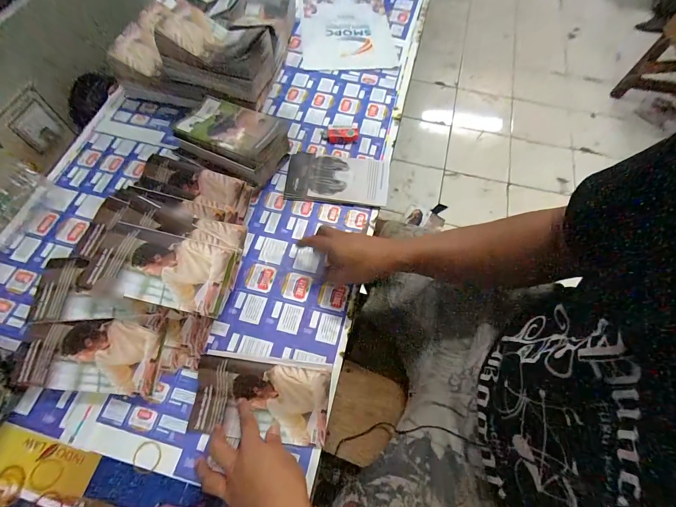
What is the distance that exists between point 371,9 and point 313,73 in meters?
0.338

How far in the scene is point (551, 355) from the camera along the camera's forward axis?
268 mm

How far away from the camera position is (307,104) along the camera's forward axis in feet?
2.266

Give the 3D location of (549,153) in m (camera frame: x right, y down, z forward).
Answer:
(1.041, -0.493, 1.589)

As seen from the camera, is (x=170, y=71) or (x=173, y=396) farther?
(x=170, y=71)

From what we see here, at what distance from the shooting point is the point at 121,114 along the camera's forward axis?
665 millimetres

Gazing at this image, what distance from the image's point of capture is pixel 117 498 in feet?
1.250

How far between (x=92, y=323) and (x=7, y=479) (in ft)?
0.638

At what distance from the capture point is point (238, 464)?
1.141 feet

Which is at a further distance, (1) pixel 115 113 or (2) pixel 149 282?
(1) pixel 115 113

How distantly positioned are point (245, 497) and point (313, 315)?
22.8 cm

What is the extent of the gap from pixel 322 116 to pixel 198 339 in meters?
0.484

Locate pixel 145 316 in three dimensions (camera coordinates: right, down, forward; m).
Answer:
(-0.268, 0.087, 0.449)

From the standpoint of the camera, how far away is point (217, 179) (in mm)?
532

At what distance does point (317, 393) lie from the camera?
411 mm

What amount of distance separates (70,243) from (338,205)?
0.452 metres

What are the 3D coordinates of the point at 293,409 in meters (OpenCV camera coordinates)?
(-0.058, 0.202, 0.416)

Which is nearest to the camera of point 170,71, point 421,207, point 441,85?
point 170,71

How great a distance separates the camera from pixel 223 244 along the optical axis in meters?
0.474

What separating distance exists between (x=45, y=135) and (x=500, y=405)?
0.881 m

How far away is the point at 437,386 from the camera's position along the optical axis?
17.61 inches

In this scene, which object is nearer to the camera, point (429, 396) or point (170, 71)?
point (429, 396)

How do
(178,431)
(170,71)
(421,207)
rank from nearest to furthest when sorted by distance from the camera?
(178,431) → (170,71) → (421,207)
